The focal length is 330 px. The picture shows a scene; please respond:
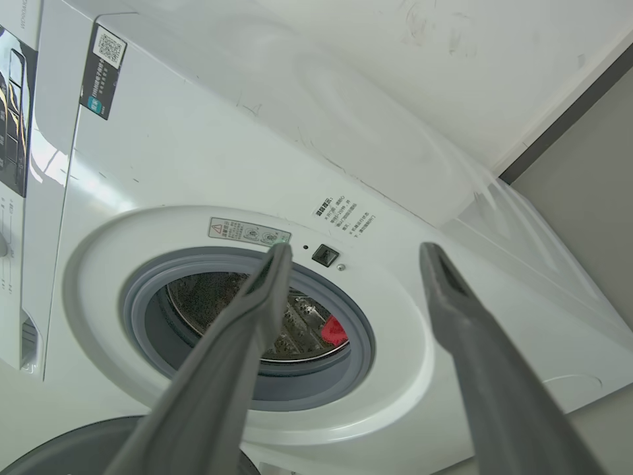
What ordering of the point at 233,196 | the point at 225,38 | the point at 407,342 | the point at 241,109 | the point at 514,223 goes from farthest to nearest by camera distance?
the point at 514,223, the point at 407,342, the point at 225,38, the point at 233,196, the point at 241,109

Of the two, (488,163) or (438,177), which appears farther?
(488,163)

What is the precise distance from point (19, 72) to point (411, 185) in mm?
351

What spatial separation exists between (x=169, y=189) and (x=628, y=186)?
76.6 cm

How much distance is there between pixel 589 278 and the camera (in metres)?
0.53

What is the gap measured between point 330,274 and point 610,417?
46.9 centimetres

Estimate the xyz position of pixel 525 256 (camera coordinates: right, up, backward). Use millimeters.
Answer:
(269, -25, -391)

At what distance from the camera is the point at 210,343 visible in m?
0.08

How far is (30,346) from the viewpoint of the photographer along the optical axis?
51.5 centimetres

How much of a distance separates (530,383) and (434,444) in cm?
61.0

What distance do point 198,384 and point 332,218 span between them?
23.7 cm

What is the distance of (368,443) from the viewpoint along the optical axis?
55.8 cm

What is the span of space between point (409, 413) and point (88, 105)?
0.54m

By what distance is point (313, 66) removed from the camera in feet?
1.60

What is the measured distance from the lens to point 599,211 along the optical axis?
0.58 metres

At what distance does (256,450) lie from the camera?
2.041ft

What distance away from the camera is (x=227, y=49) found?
324mm

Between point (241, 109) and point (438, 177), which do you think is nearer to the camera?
point (241, 109)

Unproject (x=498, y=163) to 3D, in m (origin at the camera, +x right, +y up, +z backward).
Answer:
(0.499, 0.205, -0.839)

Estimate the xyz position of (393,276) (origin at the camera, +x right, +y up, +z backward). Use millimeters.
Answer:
(79, -39, -327)

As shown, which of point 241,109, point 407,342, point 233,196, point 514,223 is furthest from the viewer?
point 514,223

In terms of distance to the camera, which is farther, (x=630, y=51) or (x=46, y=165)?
(x=630, y=51)

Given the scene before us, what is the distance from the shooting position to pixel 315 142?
0.917 feet
